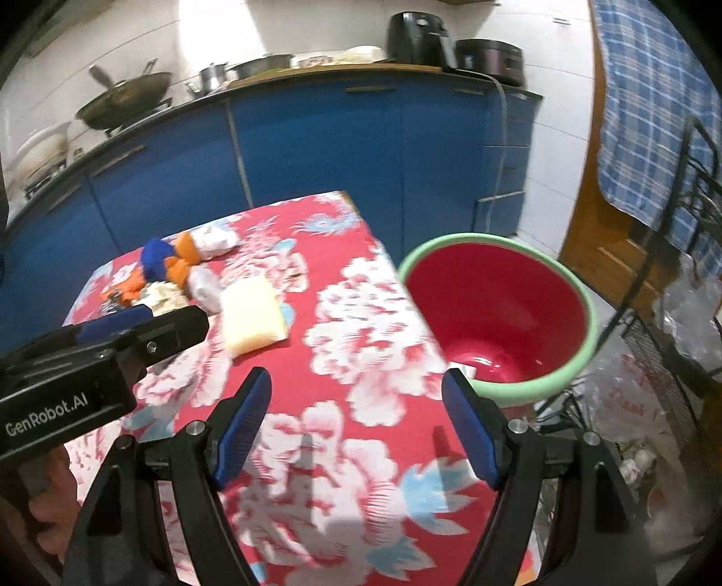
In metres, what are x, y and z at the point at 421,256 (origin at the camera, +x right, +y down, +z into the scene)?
(0.079, -0.053, 0.340)

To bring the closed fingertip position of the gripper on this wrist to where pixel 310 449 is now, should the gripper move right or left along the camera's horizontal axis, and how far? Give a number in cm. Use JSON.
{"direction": "left", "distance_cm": 3.2}

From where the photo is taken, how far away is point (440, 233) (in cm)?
101.1

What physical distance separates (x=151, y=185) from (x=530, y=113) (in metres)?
1.397

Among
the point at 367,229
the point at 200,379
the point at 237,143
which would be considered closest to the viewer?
the point at 200,379

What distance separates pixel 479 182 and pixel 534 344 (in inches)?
31.69

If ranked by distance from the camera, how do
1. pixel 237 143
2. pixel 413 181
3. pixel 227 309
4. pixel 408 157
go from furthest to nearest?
pixel 413 181
pixel 408 157
pixel 237 143
pixel 227 309

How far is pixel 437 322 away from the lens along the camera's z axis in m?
0.435

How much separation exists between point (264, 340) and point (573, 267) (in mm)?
1364

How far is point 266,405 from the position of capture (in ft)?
0.340

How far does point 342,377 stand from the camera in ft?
0.641

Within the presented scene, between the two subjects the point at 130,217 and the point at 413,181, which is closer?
the point at 130,217

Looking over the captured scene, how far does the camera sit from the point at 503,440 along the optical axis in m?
0.067

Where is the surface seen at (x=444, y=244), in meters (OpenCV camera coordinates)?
(0.114, -0.072, 0.352)

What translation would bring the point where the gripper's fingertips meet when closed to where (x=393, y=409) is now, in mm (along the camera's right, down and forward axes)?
(22, 37, 43)

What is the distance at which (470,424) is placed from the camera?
81 mm

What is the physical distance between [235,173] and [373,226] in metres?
0.449

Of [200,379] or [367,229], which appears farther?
[367,229]

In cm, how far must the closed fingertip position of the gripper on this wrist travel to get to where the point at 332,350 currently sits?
8.7

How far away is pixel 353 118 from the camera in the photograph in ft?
1.980

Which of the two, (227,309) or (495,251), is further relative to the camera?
(495,251)

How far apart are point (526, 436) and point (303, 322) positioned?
0.201 meters

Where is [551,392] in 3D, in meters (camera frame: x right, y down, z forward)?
(0.165, 0.081, 0.185)

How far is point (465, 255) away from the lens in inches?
14.42

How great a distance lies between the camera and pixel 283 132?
552mm

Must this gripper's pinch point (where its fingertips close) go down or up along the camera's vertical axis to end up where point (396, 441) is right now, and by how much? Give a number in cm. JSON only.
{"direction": "down", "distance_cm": 5.3}

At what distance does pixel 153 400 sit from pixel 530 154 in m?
1.489
